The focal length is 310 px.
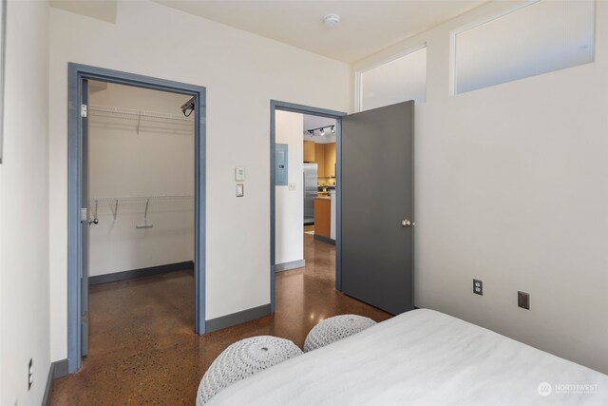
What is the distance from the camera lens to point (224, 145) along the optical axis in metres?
2.72

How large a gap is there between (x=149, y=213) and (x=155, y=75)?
237 centimetres

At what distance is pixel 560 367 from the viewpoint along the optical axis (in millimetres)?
1236

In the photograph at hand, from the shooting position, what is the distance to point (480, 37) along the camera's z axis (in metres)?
2.52

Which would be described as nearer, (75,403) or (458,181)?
(75,403)

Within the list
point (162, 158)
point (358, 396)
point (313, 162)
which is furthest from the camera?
point (313, 162)

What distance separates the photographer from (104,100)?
3.84 metres

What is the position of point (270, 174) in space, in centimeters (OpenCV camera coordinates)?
(-32, -27, 300)

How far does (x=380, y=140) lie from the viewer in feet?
10.2

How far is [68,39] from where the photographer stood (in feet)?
6.82

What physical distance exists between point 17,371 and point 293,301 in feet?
7.96

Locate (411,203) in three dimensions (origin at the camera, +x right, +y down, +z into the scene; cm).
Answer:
(99, 0, 288)

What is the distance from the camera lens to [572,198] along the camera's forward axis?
1.99 metres

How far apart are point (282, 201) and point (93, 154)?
2.41m

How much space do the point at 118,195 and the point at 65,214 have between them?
205cm

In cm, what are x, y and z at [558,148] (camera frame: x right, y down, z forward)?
(167, -36, 205)

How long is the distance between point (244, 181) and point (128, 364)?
1650 mm

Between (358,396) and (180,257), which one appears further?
(180,257)

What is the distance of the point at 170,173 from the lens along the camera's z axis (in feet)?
14.4

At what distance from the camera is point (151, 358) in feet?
7.54

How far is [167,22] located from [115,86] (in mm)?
1934

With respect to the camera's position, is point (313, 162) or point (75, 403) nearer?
point (75, 403)

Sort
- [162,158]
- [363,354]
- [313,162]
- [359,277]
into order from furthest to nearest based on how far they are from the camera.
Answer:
[313,162], [162,158], [359,277], [363,354]
